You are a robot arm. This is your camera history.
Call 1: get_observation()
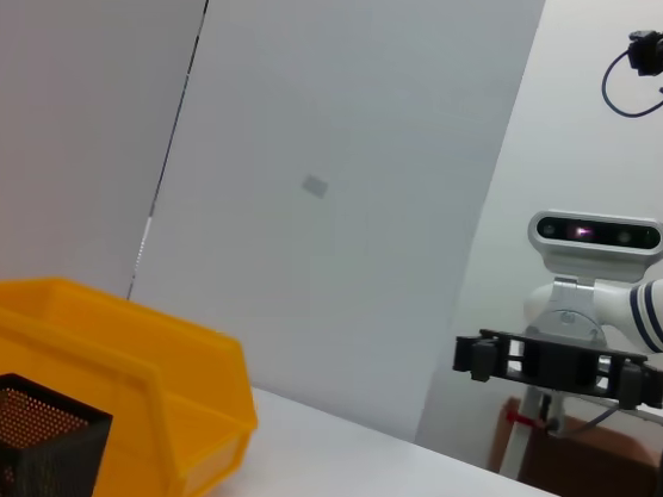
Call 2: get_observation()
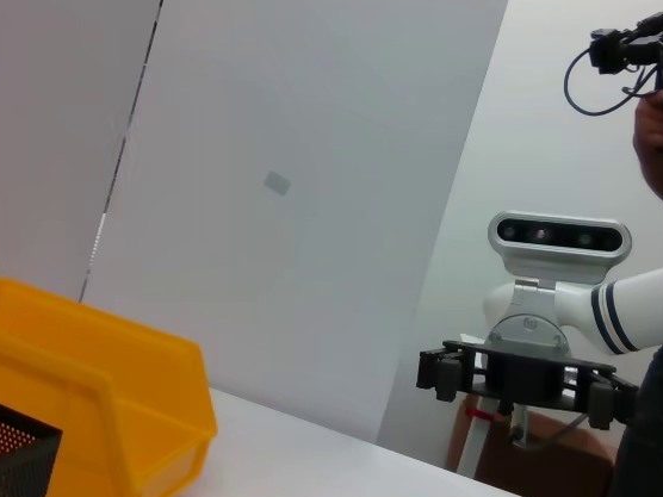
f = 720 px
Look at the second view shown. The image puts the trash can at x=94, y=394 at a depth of 435 mm.
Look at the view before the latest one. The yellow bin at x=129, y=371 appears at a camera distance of 460 mm.
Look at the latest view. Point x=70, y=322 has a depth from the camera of 572 mm.
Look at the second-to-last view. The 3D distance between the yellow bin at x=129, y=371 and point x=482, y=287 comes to 2189 mm.
